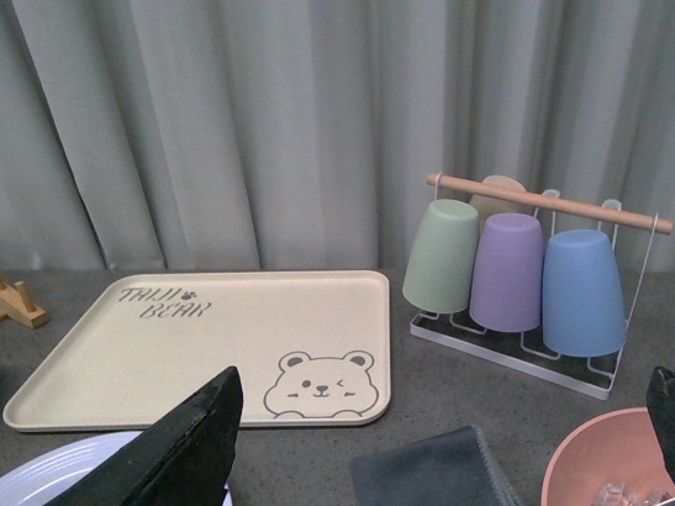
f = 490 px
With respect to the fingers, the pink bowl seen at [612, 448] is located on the right.
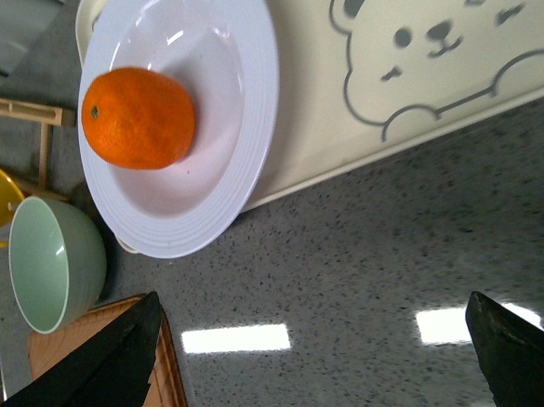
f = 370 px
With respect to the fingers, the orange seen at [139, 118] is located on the left.
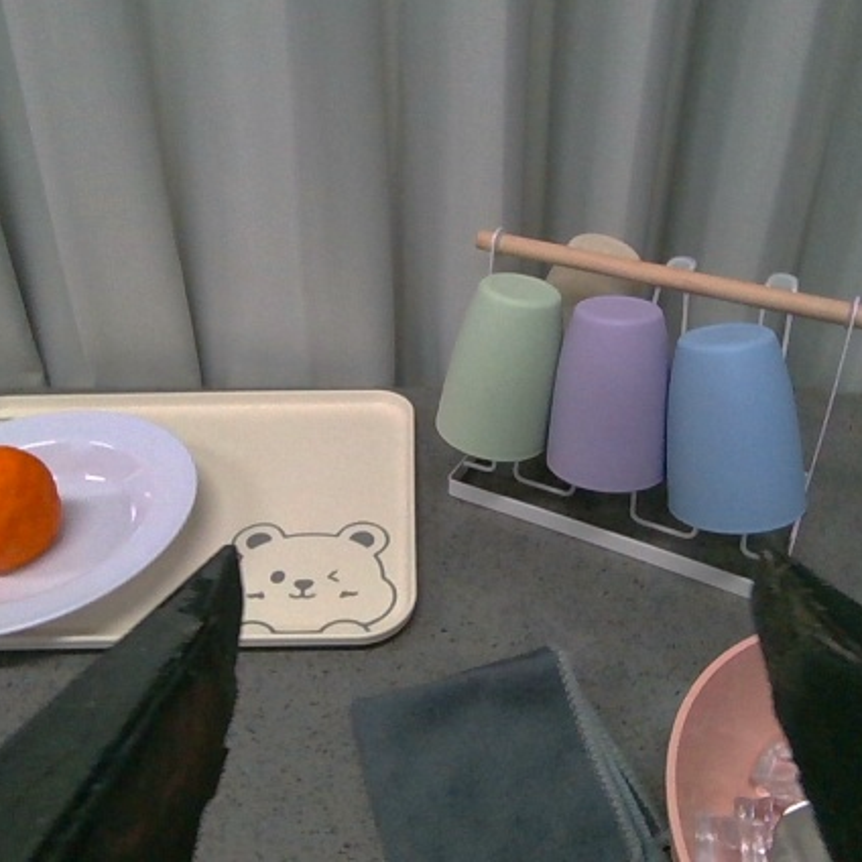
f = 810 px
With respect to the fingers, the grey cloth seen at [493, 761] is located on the right.
